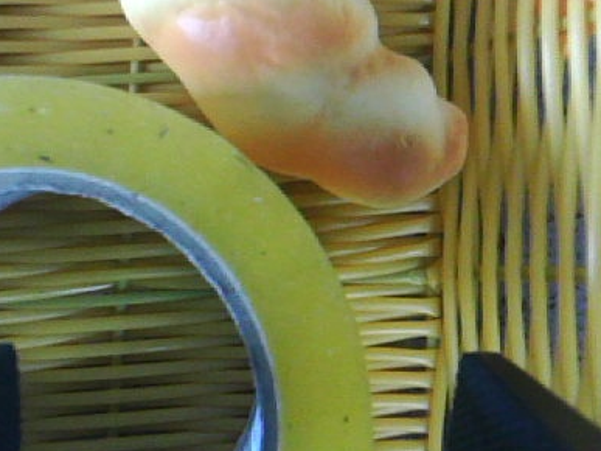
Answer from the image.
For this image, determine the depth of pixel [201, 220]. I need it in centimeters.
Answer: 12.3 cm.
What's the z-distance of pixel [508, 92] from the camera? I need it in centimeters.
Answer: 16.2 cm.
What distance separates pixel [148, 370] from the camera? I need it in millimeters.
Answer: 174 mm.
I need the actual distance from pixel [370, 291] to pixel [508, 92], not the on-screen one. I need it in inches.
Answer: 2.0 in.
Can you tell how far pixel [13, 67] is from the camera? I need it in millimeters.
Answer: 168 mm.
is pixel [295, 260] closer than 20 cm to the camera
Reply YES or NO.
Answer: YES.
